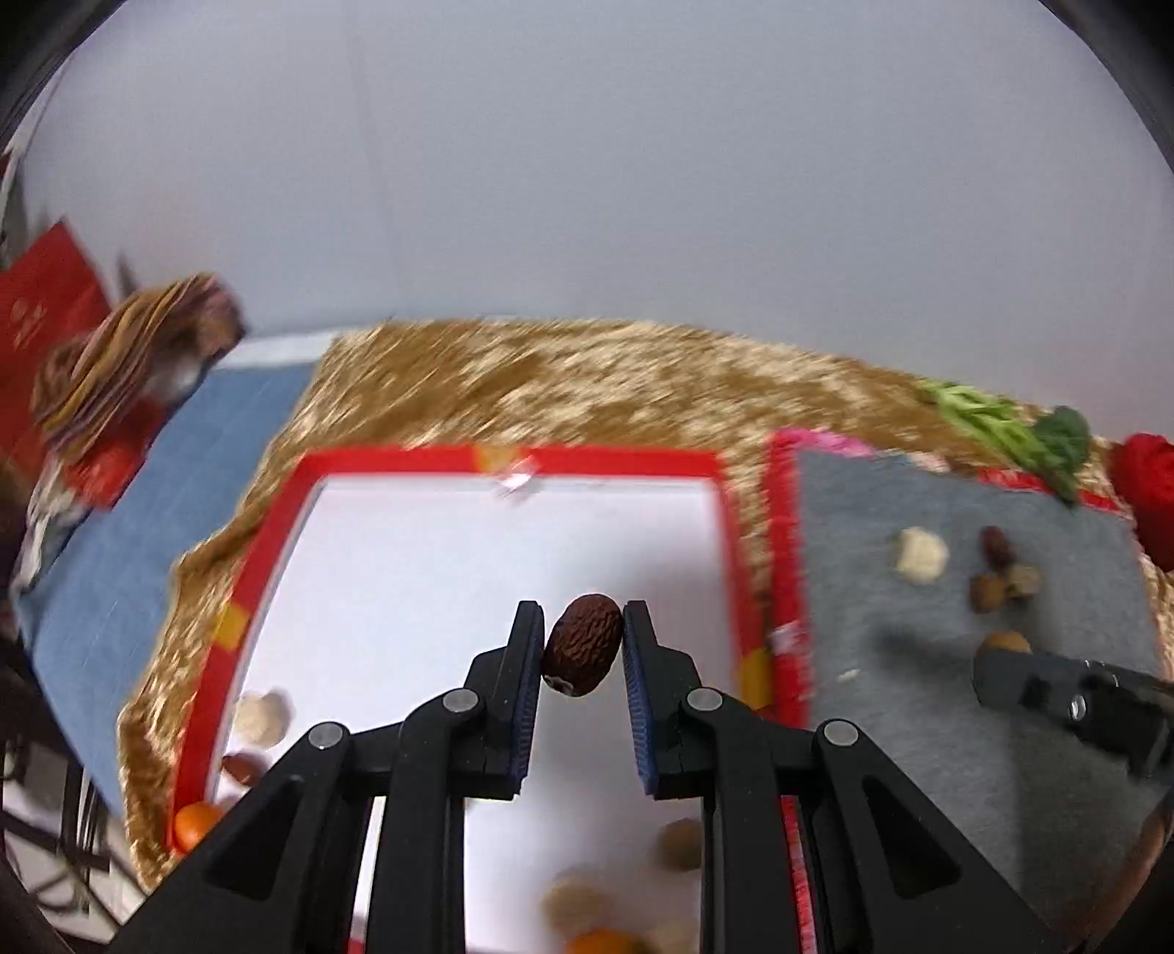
Vertical direction in the photo, the pale chunk to the gold crushed-velvet cloth @ x=588, y=375: up.
If the gold crushed-velvet cloth @ x=588, y=375 were picked up and set down at the pale chunk, it would have traveled across the image to the left.
Judged by distance to the camera, the pale chunk versus the gold crushed-velvet cloth @ x=588, y=375 is closer.
To reach the pale chunk, the wrinkled dark red date would have to move horizontally in the image, toward the left.
depth from camera, the wrinkled dark red date vs the gold crushed-velvet cloth @ x=588, y=375: closer
Looking at the image, the wrinkled dark red date is positioned relative to the gold crushed-velvet cloth @ x=588, y=375 in this vertical direction: down.
